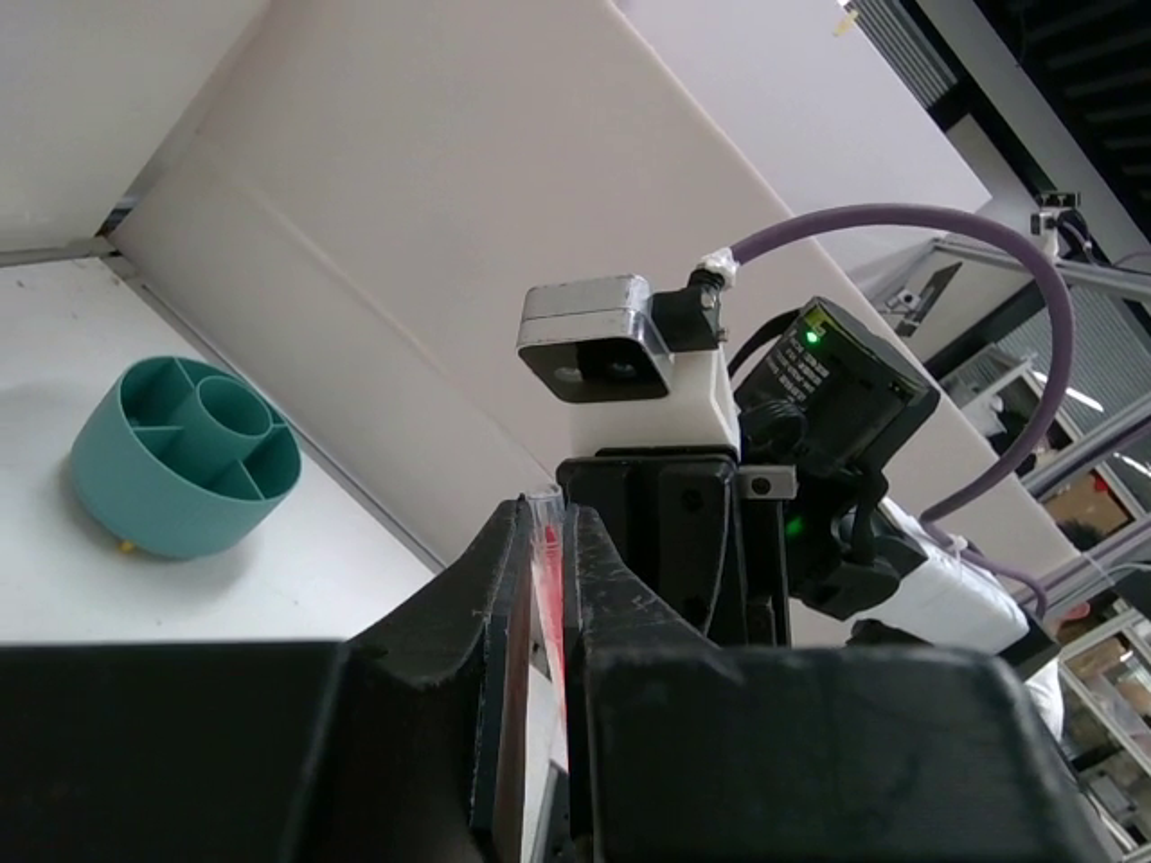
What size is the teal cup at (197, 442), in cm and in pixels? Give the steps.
Physical size ≈ 14.7 cm
Endpoints: (116, 537), (248, 384)
Apparent size = √((248 − 116)² + (537 − 384)²) = 202 px
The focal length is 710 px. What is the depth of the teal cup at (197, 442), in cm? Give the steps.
Depth = focal length × physical size ÷ apparent size = 710 × 14.7 ÷ 202 = 51.7 cm
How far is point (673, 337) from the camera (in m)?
0.221
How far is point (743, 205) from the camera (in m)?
0.711
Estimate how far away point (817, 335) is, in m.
0.273
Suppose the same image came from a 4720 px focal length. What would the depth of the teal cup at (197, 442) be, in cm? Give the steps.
Depth = focal length × physical size ÷ apparent size = 4720 × 14.7 ÷ 202 = 343.5 cm
